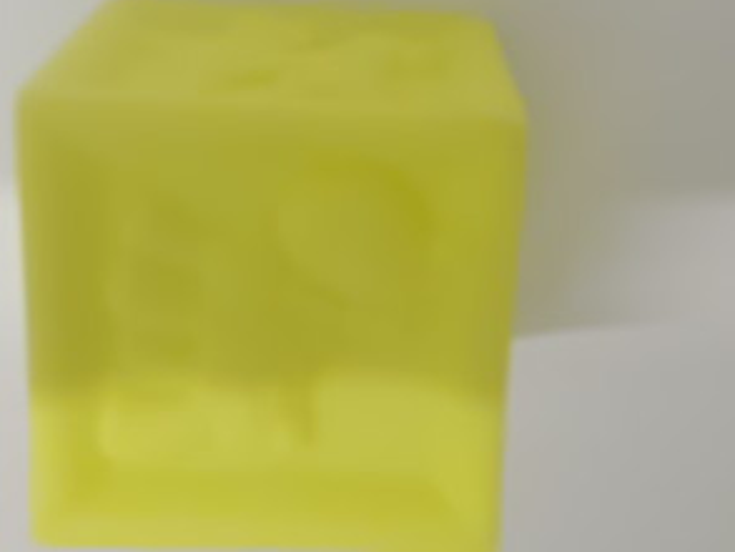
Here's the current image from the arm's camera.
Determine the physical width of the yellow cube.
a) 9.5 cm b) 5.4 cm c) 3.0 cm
b
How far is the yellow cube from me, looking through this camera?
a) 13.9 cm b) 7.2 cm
a
